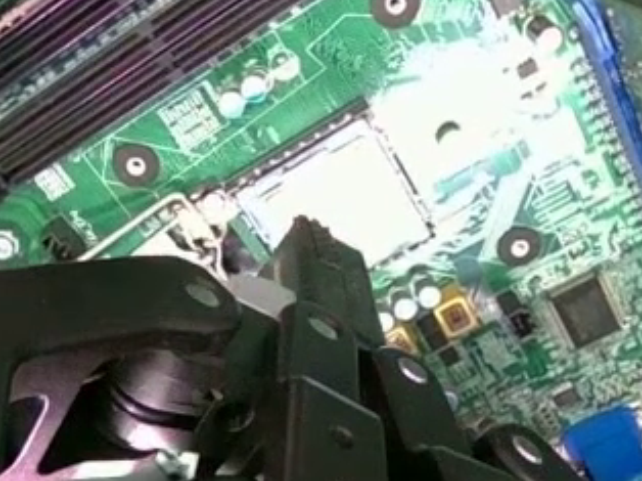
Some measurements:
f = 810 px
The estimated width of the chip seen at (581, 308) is 1.5 centimetres.
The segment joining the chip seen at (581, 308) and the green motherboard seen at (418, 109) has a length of 7.7 centimetres.
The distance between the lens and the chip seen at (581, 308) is 23.0 centimetres.
